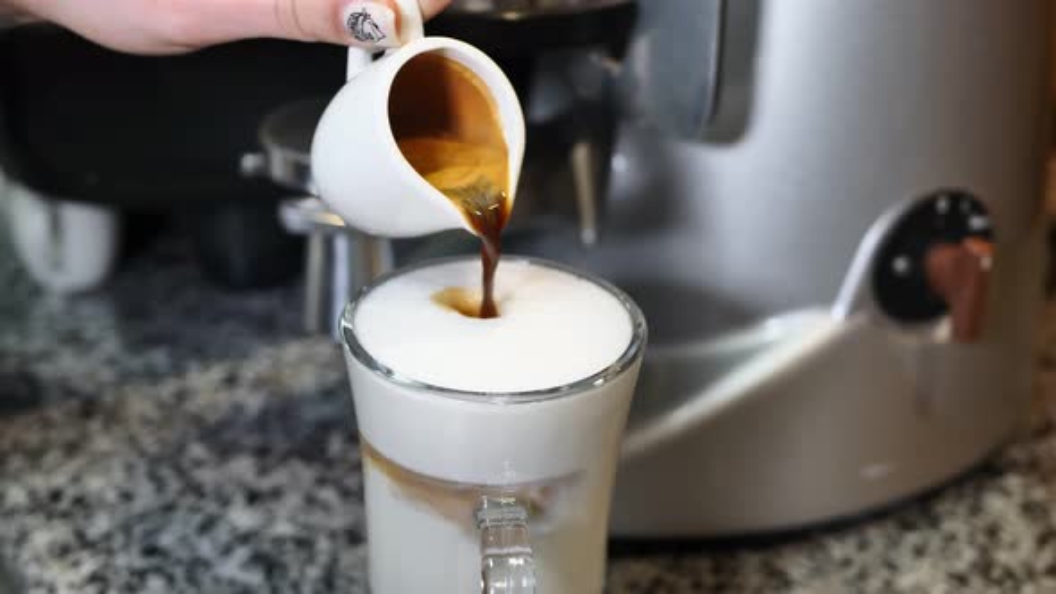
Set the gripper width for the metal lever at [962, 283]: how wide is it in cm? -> 1.9
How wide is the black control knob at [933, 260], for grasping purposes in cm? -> 4.8
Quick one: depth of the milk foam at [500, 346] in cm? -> 51.3
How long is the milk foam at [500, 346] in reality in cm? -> 7.6
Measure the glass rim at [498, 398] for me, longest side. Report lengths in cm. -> 8.2
